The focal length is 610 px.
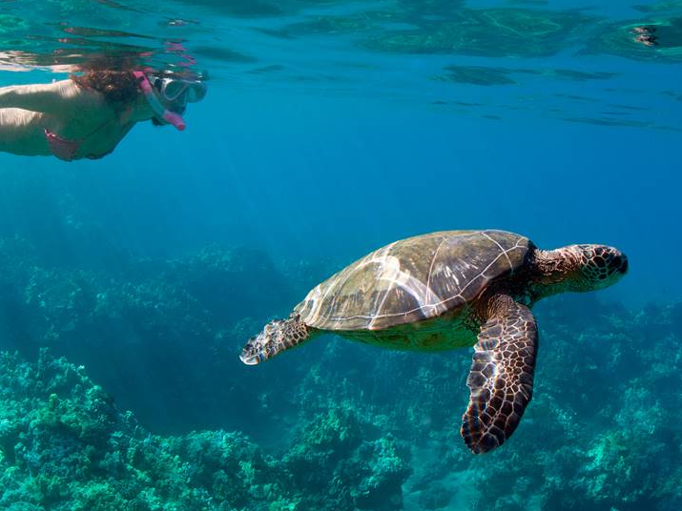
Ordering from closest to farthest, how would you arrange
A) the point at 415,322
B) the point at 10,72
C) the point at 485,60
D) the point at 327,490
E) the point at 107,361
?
the point at 415,322 → the point at 327,490 → the point at 107,361 → the point at 485,60 → the point at 10,72

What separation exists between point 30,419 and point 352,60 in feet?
63.4

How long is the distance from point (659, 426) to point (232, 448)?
1061 centimetres

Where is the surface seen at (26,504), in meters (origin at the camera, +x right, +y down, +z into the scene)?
(-4.18, 3.33, 8.01)

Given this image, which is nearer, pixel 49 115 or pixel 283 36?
pixel 49 115

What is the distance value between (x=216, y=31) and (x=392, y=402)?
12.5 m

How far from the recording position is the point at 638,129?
4203cm

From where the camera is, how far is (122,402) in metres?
15.9

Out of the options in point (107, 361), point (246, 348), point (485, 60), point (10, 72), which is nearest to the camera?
point (246, 348)

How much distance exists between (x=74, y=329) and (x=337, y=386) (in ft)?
26.7

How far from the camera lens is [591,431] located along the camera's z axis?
15977 mm

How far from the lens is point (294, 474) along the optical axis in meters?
11.4

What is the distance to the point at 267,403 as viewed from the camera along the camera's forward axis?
17.0 m

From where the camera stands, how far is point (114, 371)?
17.1 meters

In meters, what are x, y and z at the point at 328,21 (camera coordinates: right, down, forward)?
(-0.34, -6.80, 18.05)

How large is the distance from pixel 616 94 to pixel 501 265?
26.2 meters

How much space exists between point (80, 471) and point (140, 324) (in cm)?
1033

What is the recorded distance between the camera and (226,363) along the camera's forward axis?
17.5 metres

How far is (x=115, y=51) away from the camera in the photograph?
65.2 ft

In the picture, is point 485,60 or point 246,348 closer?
point 246,348

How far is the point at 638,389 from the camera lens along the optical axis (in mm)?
17860

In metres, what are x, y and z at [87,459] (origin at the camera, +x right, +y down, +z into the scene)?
(-3.66, 2.96, 8.72)

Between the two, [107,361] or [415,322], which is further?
[107,361]
